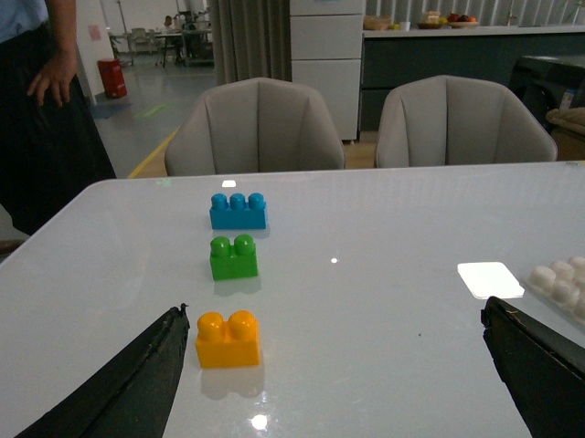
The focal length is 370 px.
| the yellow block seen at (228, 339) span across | 2.5in |
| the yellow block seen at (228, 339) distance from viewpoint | 14.5in |
